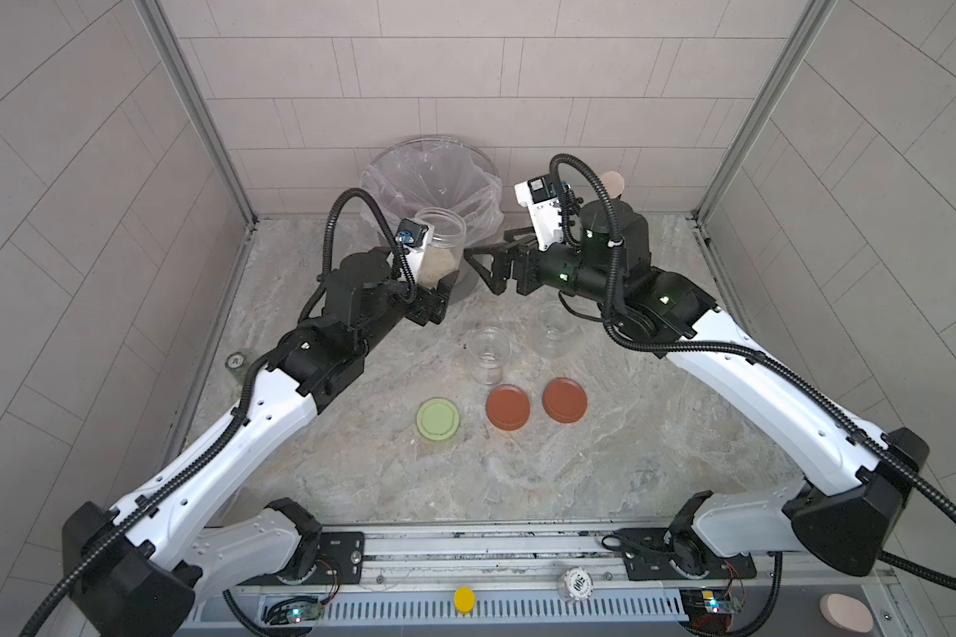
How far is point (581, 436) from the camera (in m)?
0.870
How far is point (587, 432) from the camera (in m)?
0.876
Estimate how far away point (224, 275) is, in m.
1.149
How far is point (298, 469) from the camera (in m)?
0.830
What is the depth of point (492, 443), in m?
0.863
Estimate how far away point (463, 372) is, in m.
0.951
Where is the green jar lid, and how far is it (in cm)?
(436, 419), 87.8 cm
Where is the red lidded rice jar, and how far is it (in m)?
(489, 351), 0.978 m
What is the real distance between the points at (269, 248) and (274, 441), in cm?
75.5
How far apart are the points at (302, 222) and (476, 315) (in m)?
0.518
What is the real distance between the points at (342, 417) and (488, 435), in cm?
27.3
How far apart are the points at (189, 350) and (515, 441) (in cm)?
70.3
